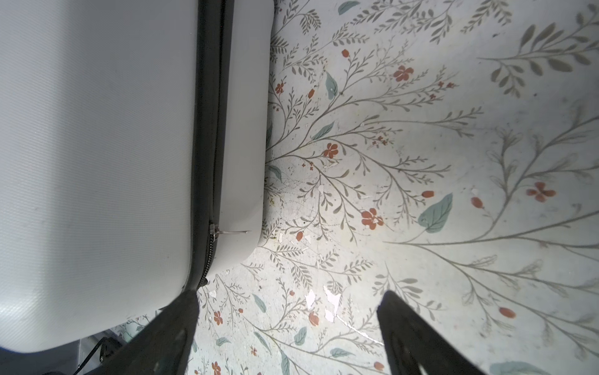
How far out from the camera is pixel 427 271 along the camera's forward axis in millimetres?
171

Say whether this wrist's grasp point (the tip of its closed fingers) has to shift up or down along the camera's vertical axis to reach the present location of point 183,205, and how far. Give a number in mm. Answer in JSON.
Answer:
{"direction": "up", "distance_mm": 35}

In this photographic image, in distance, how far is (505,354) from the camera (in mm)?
144

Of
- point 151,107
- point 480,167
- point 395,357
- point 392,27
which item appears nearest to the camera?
point 395,357

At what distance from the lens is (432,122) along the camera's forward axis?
176 millimetres

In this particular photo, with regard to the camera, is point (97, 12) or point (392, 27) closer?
point (97, 12)

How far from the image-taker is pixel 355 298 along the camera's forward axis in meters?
0.199

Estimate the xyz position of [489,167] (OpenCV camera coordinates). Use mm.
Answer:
(149, -11, 155)

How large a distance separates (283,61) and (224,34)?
105mm

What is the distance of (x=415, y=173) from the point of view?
18.0cm

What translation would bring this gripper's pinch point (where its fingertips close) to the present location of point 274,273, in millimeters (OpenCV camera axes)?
(-16, 51, 157)

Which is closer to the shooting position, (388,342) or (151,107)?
(388,342)

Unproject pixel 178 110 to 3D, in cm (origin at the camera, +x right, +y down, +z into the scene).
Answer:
(-7.4, -4.6, 14.2)

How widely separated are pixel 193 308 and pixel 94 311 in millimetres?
66

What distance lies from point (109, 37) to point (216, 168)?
94 millimetres

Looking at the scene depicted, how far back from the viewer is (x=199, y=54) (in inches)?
6.09

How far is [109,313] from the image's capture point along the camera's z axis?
0.390 feet

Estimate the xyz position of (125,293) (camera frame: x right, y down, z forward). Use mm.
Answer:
(-95, 61, 123)

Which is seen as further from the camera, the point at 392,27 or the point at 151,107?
the point at 392,27

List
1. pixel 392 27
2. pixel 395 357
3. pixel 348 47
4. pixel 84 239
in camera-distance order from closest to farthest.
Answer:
pixel 395 357
pixel 84 239
pixel 392 27
pixel 348 47

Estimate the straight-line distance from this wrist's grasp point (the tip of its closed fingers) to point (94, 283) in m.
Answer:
0.101

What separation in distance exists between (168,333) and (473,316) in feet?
0.656

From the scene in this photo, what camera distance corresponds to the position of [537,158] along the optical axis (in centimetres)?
14.2

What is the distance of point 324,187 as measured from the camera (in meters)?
0.224

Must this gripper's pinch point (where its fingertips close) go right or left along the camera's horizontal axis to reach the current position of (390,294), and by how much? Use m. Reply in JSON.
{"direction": "right", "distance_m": 0.045}

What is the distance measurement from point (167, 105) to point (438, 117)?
206 millimetres

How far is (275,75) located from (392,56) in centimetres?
13.7
